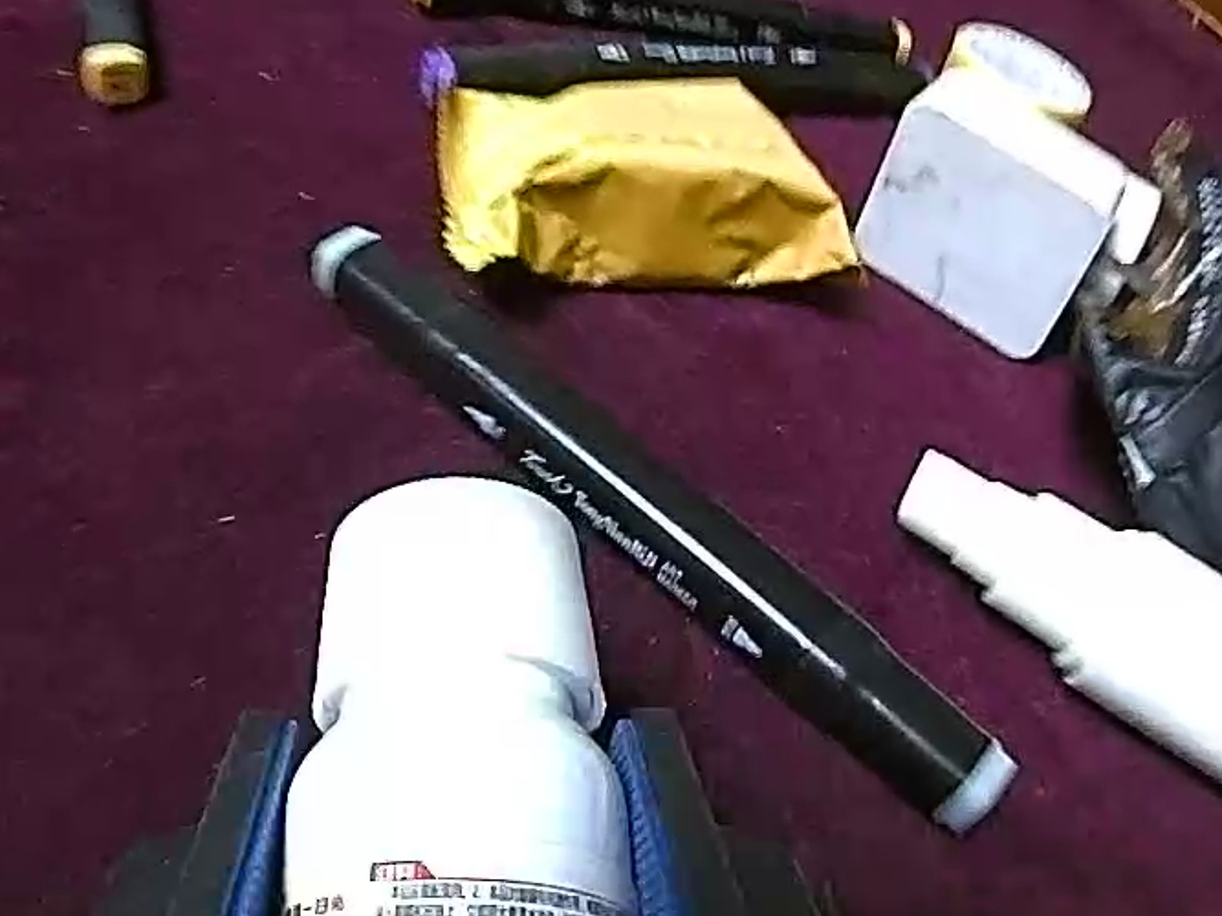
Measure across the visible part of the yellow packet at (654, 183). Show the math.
Physical size ≈ 7.4 cm
Edges: (438, 183), (825, 183)
Size in the image = 825 - 438 = 387 px
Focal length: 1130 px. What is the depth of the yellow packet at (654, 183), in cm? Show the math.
Depth = focal length * physical size / size in the image = 1130 * 7.4 / 387 = 21.6 cm
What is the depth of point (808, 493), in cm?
19.1
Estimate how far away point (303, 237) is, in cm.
21.8
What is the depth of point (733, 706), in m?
0.16
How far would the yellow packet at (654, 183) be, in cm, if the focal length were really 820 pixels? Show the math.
Depth = focal length * physical size / size in the image = 820 * 7.4 / 387 = 15.7 cm
